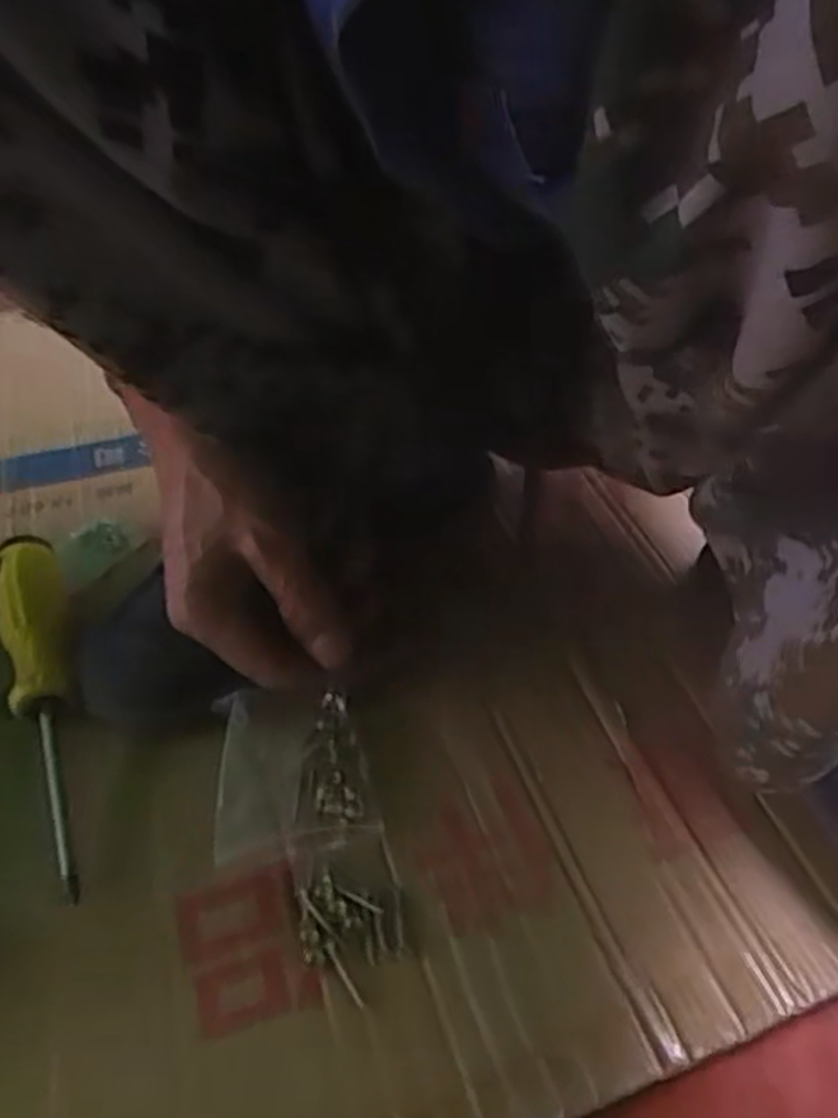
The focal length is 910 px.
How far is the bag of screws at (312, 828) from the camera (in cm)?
38.9
